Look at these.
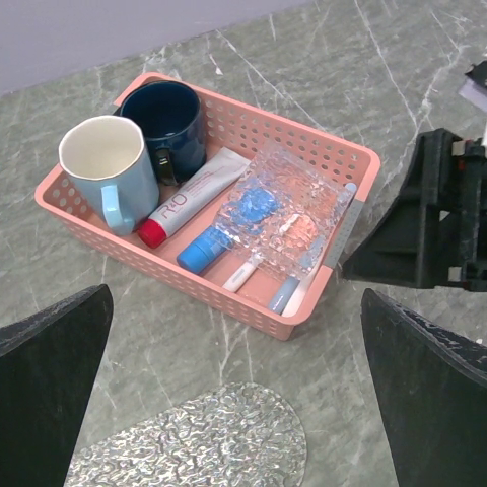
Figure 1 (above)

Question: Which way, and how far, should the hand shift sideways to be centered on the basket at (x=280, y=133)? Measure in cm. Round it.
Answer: right: 3

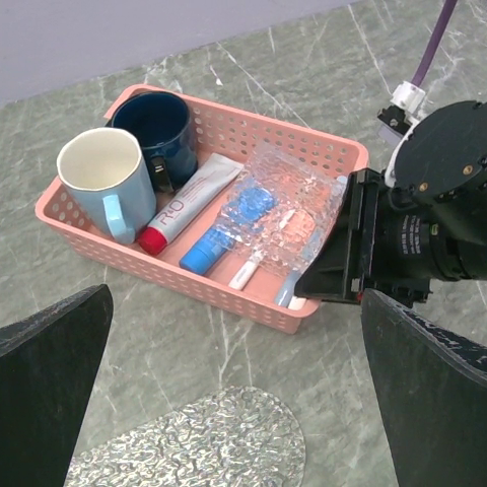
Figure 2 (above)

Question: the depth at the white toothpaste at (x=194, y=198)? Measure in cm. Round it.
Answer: 51

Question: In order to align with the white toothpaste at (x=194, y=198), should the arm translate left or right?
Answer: left

